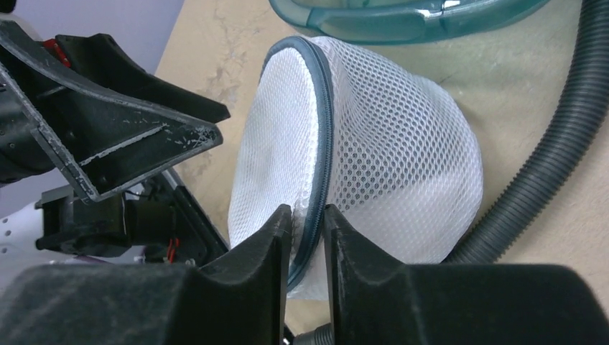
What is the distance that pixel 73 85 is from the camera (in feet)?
0.526

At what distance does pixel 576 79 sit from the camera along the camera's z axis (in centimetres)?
18.5

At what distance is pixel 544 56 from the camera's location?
21.3cm

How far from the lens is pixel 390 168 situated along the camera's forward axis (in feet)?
0.518

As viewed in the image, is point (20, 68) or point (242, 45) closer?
point (20, 68)

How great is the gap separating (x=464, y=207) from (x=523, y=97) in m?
0.098

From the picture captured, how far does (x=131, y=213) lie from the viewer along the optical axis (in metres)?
0.395

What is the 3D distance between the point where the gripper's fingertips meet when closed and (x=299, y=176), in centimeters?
1.6

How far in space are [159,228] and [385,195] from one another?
359 millimetres

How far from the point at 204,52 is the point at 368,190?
416 mm

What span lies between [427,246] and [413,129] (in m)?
0.070

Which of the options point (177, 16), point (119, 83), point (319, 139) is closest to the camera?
point (319, 139)

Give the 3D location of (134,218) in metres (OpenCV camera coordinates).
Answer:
(-0.224, 0.051, 0.394)

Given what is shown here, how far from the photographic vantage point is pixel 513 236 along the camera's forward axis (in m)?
0.197

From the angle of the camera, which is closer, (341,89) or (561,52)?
(341,89)

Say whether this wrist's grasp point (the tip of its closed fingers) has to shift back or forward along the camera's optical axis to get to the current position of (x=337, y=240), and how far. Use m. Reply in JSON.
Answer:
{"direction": "back", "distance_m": 0.052}

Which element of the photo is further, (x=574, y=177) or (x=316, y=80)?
(x=574, y=177)

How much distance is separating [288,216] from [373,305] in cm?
8.0

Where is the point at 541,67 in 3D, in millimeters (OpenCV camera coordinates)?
(160, -77, 214)

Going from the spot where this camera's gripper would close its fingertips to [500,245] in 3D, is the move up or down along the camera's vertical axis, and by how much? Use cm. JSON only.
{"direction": "down", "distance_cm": 2.8}

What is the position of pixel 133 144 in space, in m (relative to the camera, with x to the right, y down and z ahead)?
(-0.105, -0.020, 0.184)

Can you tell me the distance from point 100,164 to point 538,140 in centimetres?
28.2

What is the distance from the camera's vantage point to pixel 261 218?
0.208 meters

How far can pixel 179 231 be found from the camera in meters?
0.436

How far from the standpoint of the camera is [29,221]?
33.7cm

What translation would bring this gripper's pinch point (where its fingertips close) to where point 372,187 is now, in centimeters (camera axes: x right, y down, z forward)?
(3.2, -1.0, 0.4)

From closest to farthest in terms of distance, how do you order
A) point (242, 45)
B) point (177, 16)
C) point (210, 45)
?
1. point (242, 45)
2. point (210, 45)
3. point (177, 16)
